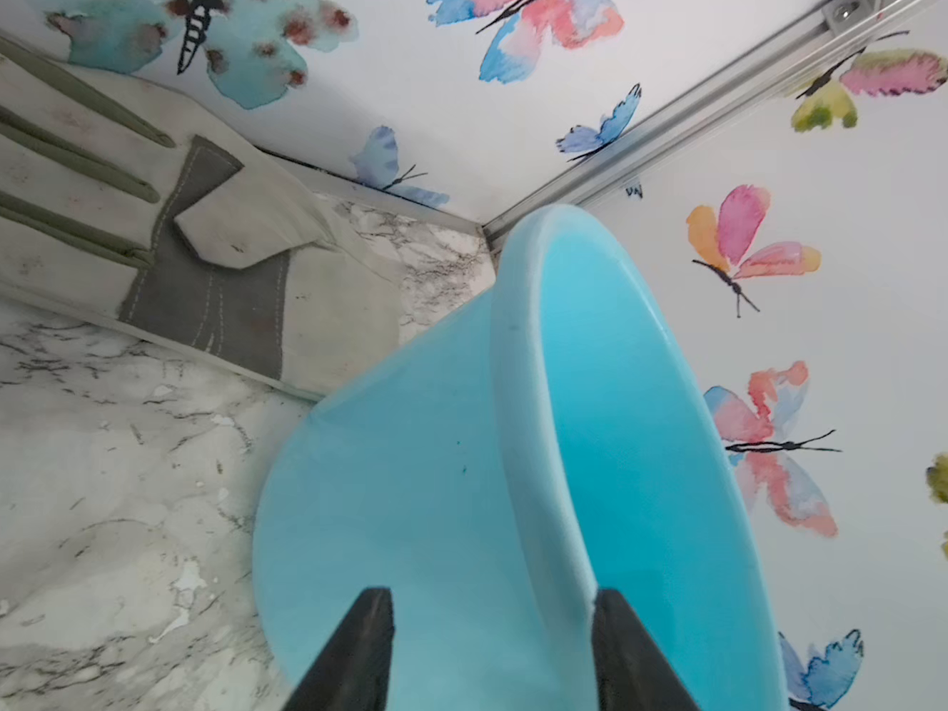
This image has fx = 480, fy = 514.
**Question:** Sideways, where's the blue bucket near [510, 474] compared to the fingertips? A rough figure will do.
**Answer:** Right by 6 millimeters.

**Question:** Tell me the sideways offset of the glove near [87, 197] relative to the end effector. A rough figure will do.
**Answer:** Left by 178 millimeters.

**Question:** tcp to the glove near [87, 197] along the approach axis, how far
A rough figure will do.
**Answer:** 155 millimeters.

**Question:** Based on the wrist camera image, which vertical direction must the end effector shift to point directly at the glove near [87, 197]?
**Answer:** Up.

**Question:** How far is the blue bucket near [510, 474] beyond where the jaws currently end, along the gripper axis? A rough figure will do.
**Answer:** 27 millimeters.

